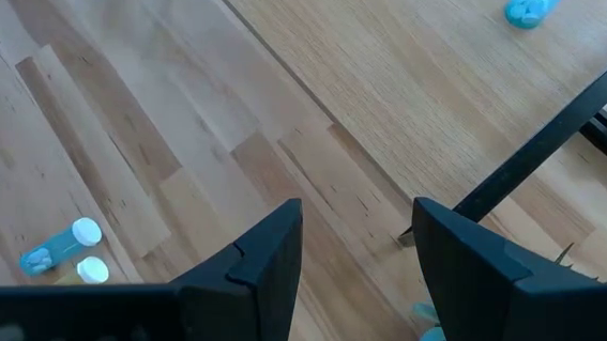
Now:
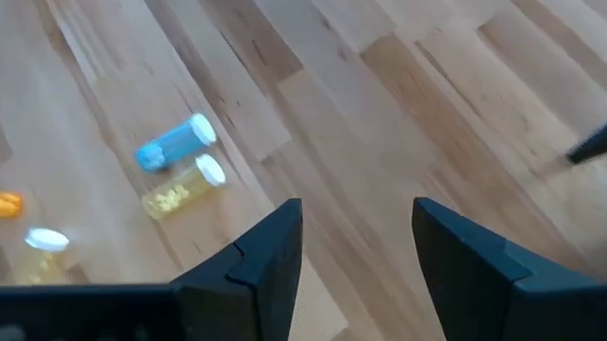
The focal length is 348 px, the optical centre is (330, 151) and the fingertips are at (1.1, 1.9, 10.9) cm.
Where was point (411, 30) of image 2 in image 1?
[275, 131]
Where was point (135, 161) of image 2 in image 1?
[23, 263]
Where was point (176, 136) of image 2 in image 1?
[63, 237]
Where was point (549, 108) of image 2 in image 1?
[385, 195]
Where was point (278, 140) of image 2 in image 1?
[159, 236]
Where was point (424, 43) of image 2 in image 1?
[285, 141]
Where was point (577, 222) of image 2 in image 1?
[406, 296]
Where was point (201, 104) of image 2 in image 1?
[90, 205]
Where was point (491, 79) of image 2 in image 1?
[340, 173]
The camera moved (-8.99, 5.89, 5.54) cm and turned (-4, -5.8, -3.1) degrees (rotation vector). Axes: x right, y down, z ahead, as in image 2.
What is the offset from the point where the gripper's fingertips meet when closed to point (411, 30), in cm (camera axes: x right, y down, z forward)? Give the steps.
Match in image 1: (275, 131)
Lens distortion: small
Corrected for the turn = (275, 131) rotated by (4, 5.8, 3.1) degrees = (312, 105)
Parallax in x = 312 − 411 = -99 px
Pixels from centre = 312 − 330 = -18 px
Depth = (focal length × move right − pixels from centre × move ahead) / parallax = (348 × (-8.99) − (-18) × 5.54) / (-99) = (-3128.52 − (-99.72)) / (-99) = -3028.8 / (-99) = 30.6 cm
Right of the camera = (x − centre x) × depth / focal length = (411 − 330) × 30.6 / 348 = 7.1 cm
Down from the camera = (y − centre y) × depth / focal length = (30 − 151) × 30.6 / 348 = -10.6 cm
Offset = (right, down, depth) − fingertips = (7.1, -10.6, 30.6) − (1.1, 1.9, 10.9) = (6.0, -12.5, 19.7) cm
Between the fingers? no
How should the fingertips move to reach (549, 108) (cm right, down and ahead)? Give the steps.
Match in image 1: (385, 195)
Lens distortion: small
Corrected for the turn = (385, 195) rotated by (4, 5.8, 3.1) degrees = (419, 175)
Parallax in x = 419 − 549 = -130 px
Pixels from centre = 419 − 330 = 89 px
Depth = (focal length × move right − pixels from centre × move ahead) / parallax = (348 × (-8.99) − 89 × 5.54) / (-130) = (-3128.52 − 493.06) / (-130) = -3621.58 / (-130) = 27.9 cm
Right of the camera ≈ 17.8 cm
Down from the camera ≈ -3.5 cm
Offset = (right, down, depth) − fingertips = (17.8, -3.5, 27.9) − (1.1, 1.9, 10.9) = (16.7, -5.4, 17.0) cm
Between the fingers? no
